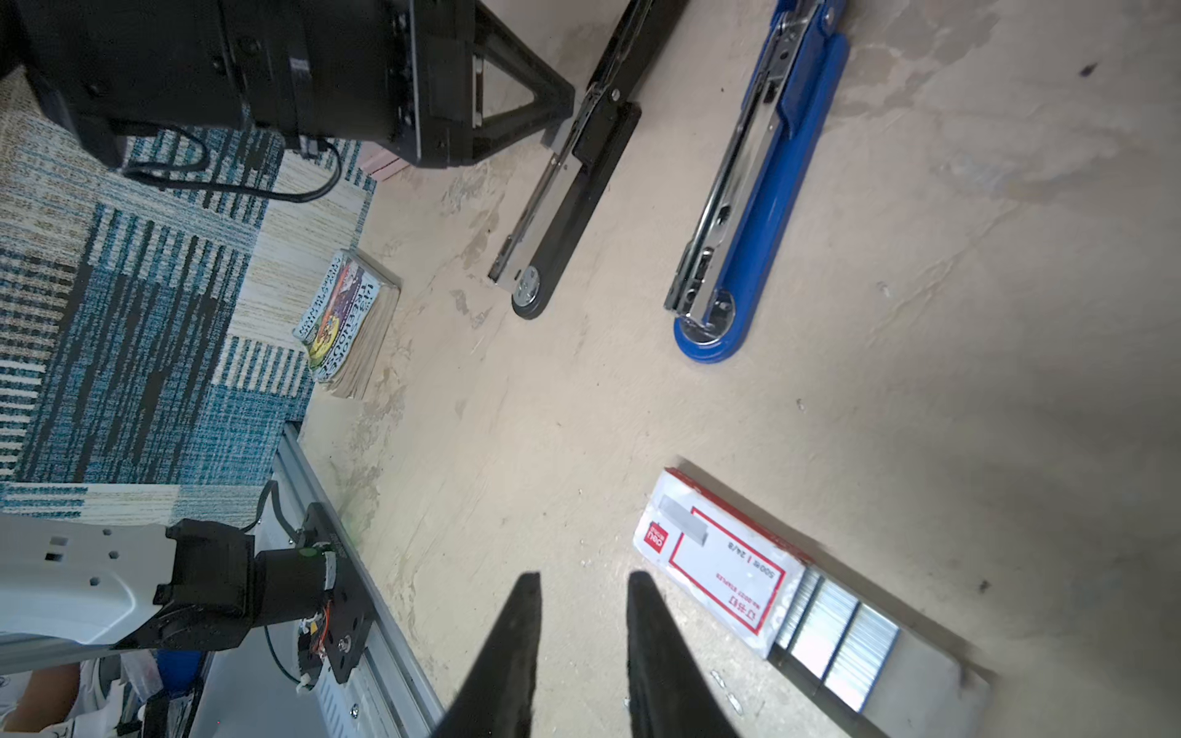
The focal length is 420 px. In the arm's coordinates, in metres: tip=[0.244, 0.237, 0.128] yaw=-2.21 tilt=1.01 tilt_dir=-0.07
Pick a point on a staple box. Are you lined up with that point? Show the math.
Staple box: pixel (715, 569)
Spot straight below the gripper: (745, 562)
Offset right in the image ≈ -0.013 m
Offset up in the image ≈ -0.004 m
Image right, in the arm's axes = (cos(yaw), sin(yaw)) = (cos(-2.21), sin(-2.21)) = (-0.597, -0.803)
Image up, in the arm's axes = (-sin(yaw), cos(yaw)) = (0.803, -0.597)
Move = offset right × image right + offset up × image up = -0.013 × (-0.597, -0.803) + (-0.004) × (0.803, -0.597) = (0.005, 0.013) m
Target = tip + move = (0.244, 0.237) + (0.005, 0.013) = (0.249, 0.250) m
Length of the move = √(0.005² + 0.013²) = 0.014 m
Lined up (within 0.02 m)? 0.014 < 0.02, so yes
